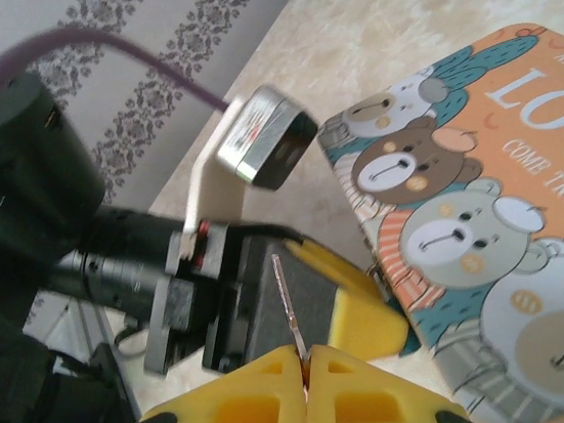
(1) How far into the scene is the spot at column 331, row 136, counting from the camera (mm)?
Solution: 220 mm
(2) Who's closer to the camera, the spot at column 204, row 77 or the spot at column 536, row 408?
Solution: the spot at column 536, row 408
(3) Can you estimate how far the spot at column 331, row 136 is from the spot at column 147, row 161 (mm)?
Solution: 551 mm
